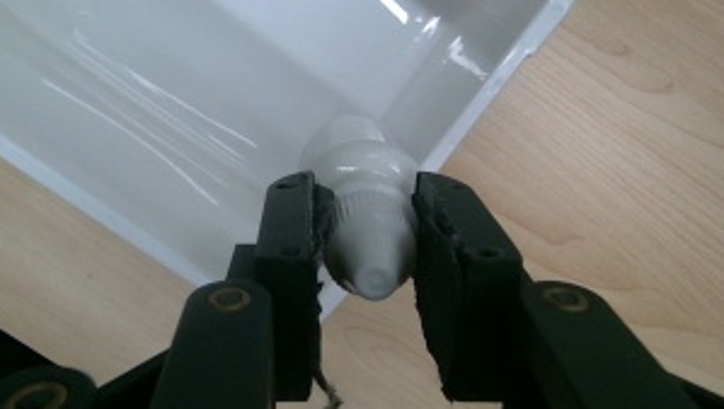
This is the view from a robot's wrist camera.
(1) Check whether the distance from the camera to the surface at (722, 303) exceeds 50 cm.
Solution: no
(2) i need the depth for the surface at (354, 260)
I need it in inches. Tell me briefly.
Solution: In this image, the depth of the surface at (354, 260) is roughly 3.7 in.
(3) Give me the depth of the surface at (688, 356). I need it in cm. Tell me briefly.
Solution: Along the camera's viewing axis, the surface at (688, 356) is 34.2 cm out.
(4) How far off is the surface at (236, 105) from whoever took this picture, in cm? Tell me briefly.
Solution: From where the picture was taken, the surface at (236, 105) is about 28.9 cm away.
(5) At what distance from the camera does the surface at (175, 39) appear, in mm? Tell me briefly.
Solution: Looking through the camera, the surface at (175, 39) is about 279 mm away.
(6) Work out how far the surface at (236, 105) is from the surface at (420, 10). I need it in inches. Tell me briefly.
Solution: The distance from the surface at (236, 105) to the surface at (420, 10) is 4.4 in.
